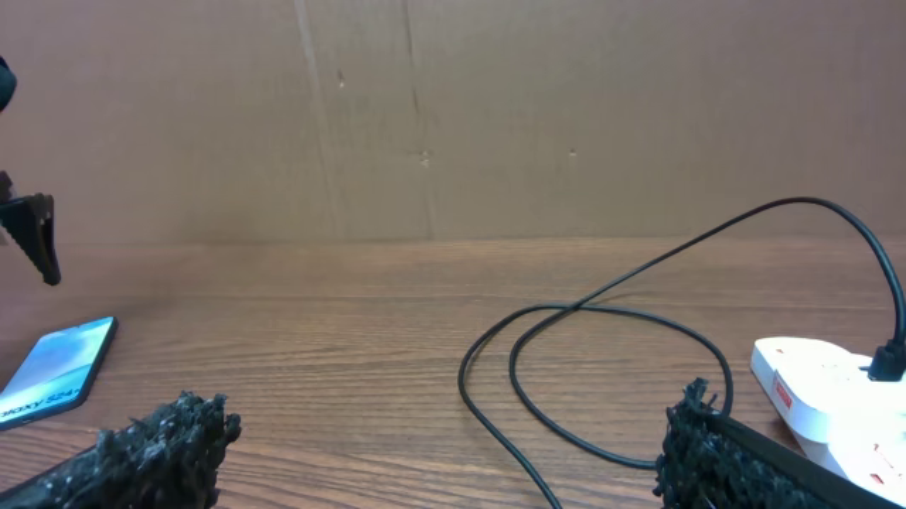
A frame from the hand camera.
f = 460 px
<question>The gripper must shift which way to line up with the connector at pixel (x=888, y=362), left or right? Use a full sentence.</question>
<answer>Compared with the jaws, the connector at pixel (x=888, y=362) is off to the right.</answer>
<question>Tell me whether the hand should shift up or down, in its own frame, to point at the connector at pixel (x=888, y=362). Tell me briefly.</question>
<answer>Move down.</answer>
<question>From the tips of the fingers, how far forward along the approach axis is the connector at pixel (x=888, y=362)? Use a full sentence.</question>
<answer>Along where the gripper points, the separation between its tips and the connector at pixel (x=888, y=362) is 0.137 meters.</answer>
